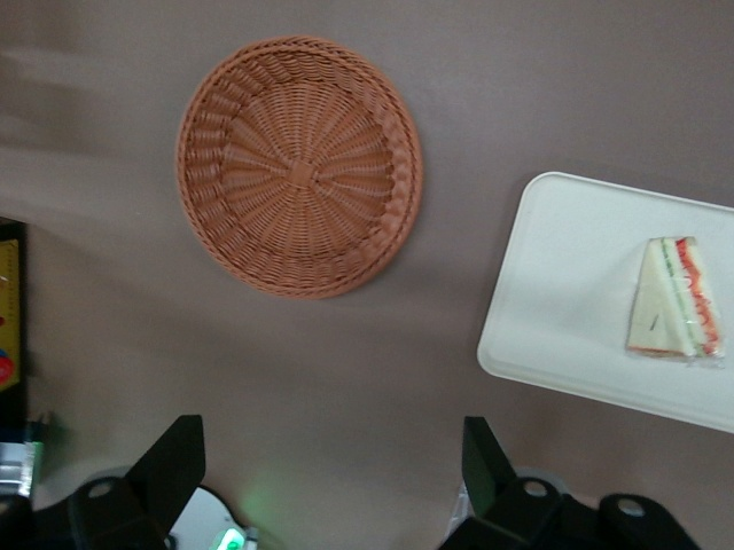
lateral delta fingertips to the basket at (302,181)
Round it.
left: 0.07 m
Determine the axial distance between the fingertips and the basket. Round it.
about 0.41 m
